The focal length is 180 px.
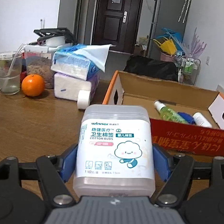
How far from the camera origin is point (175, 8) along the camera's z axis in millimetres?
2463

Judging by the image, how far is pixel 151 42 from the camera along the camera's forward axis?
111.58 inches

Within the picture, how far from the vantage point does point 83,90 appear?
42.0cm

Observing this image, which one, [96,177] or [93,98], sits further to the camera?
[93,98]

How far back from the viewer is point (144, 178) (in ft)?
0.373

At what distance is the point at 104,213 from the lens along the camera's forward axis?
5.4 centimetres

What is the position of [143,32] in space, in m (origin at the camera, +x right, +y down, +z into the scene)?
(0.821, -2.072, 4.308)

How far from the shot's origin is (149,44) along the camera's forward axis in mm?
2937

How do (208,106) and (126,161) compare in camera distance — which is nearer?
(126,161)

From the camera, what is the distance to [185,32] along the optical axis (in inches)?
101.16

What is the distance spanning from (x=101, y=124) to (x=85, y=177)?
46mm

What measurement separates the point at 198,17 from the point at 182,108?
2218 millimetres

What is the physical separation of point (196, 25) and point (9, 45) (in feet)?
9.854

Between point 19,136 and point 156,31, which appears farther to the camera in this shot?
point 156,31

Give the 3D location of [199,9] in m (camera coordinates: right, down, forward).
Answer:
(1.205, -1.408, 1.968)

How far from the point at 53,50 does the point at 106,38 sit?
4.437m

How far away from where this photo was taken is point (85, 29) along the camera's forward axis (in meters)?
3.876
